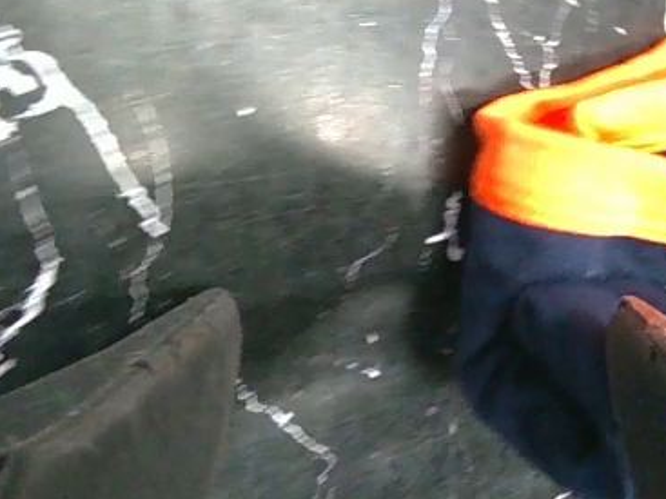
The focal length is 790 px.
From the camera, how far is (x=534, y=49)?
16.7 centimetres

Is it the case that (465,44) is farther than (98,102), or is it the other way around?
(465,44)

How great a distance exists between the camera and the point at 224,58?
14.0cm

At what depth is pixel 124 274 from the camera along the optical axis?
0.477 ft

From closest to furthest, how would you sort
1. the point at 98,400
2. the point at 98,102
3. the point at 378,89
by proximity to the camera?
the point at 98,400 → the point at 98,102 → the point at 378,89

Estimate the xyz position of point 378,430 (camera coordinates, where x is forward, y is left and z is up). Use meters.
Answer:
(0.183, -0.011, -0.042)

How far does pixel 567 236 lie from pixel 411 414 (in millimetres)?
58

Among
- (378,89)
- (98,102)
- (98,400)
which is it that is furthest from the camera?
(378,89)

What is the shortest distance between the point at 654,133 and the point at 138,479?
126 mm

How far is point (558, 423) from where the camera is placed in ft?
0.522

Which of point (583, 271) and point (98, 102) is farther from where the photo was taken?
point (583, 271)

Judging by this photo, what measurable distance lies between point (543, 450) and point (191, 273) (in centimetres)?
8.0

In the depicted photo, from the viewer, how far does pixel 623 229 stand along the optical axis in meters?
0.160

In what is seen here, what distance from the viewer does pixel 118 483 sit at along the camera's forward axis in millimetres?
100

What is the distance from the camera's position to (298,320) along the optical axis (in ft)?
0.538

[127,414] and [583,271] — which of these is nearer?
[127,414]

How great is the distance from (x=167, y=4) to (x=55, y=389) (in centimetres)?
6.6

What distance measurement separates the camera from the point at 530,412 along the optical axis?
0.163m

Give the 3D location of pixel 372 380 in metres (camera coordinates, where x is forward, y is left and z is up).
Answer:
(0.177, -0.009, -0.029)

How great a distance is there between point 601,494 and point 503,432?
25 millimetres

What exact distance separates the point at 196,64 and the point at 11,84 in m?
0.029

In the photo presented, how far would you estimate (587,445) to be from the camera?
155mm

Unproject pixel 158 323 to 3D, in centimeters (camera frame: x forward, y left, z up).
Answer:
(12.8, 2.7, -1.2)
